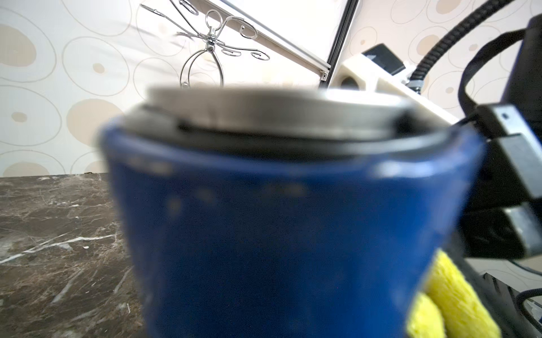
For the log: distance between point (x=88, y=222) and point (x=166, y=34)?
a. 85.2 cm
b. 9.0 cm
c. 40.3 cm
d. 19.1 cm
c.

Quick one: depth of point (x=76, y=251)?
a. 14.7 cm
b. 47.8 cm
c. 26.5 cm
c.

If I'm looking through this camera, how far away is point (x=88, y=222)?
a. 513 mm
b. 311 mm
b.

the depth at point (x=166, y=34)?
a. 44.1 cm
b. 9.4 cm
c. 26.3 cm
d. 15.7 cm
a.

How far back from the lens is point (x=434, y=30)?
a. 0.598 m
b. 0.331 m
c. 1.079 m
a.

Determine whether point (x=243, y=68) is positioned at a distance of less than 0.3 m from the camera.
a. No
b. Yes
a.

